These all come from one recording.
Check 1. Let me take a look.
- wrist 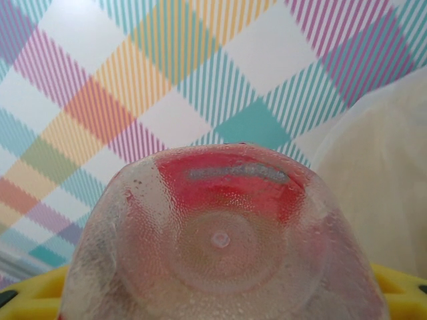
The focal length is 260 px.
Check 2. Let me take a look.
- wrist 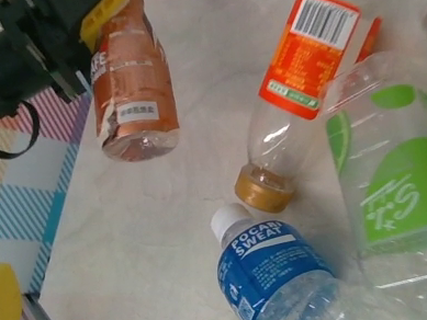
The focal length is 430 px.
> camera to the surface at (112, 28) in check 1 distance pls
13.2 inches.
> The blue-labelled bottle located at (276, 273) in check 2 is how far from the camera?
9.8 inches.
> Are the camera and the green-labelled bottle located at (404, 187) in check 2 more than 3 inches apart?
Yes.
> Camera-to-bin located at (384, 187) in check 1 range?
11.3 inches.
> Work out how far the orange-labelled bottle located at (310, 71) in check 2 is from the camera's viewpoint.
10.3 inches.
